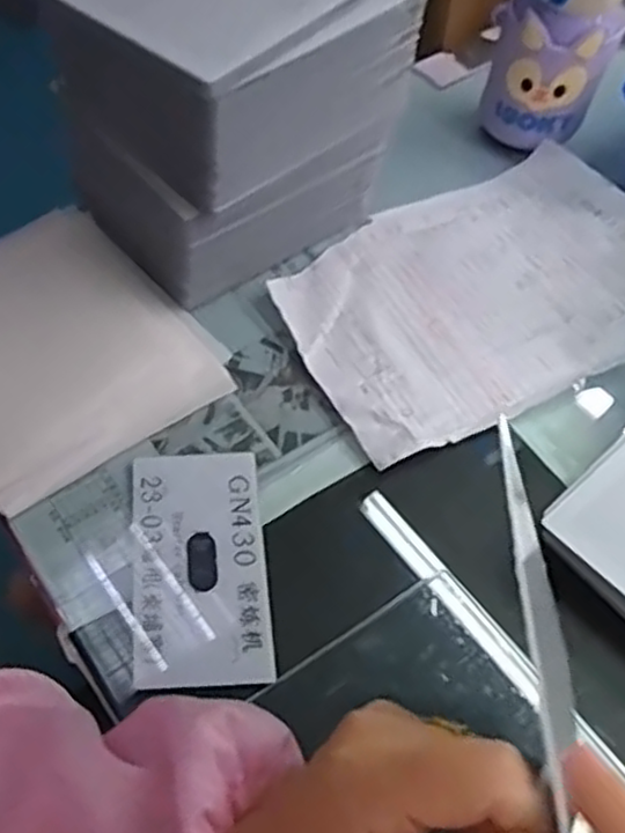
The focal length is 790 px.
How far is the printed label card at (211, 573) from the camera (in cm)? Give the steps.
Edge pixels: (195, 455), (205, 687)
Physical span ≈ 14.1 cm
Span in the image = √((205 - 195)² + (687 - 455)²) = 232 px
Depth = focal length · physical span / span in the image = 790 · 14.1 / 232 = 48.0 cm
